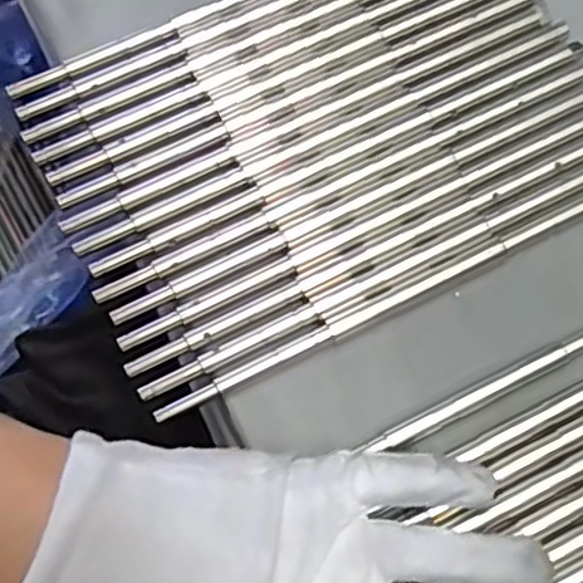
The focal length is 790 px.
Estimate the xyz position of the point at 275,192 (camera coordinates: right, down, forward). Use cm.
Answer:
(-0.5, -3.7, 30.3)

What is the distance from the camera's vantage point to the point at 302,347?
0.946ft

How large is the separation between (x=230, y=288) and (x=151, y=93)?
8.5cm

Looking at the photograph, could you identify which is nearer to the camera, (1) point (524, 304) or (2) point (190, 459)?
(2) point (190, 459)

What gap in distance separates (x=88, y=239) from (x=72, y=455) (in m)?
0.098

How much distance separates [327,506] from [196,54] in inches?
7.25

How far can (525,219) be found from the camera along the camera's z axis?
0.300m

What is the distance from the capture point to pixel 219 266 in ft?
0.971

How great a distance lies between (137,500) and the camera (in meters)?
0.228

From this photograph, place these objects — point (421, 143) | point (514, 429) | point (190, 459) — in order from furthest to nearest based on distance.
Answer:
point (421, 143) → point (514, 429) → point (190, 459)

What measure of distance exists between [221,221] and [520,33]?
0.476 feet

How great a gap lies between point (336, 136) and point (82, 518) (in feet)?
0.557

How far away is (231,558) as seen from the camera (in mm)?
231

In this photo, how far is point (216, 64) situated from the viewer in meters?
0.319

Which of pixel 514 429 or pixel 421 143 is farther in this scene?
pixel 421 143

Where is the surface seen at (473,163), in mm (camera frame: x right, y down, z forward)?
(71, -49, 307)

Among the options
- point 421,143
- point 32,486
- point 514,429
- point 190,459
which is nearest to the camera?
point 32,486

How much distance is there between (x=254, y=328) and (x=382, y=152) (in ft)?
0.279

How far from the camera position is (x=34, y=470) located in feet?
0.734

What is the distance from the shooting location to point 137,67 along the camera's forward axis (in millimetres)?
318

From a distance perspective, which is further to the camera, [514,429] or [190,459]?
[514,429]

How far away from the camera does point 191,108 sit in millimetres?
313

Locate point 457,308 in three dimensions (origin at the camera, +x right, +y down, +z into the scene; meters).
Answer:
(0.063, 0.007, 0.296)
